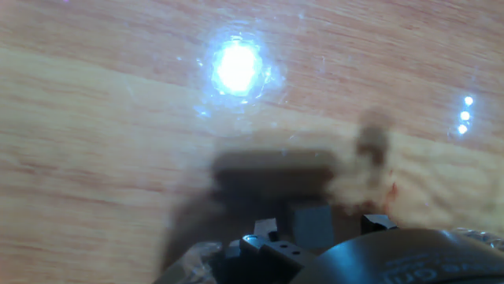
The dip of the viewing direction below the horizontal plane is 84 deg.
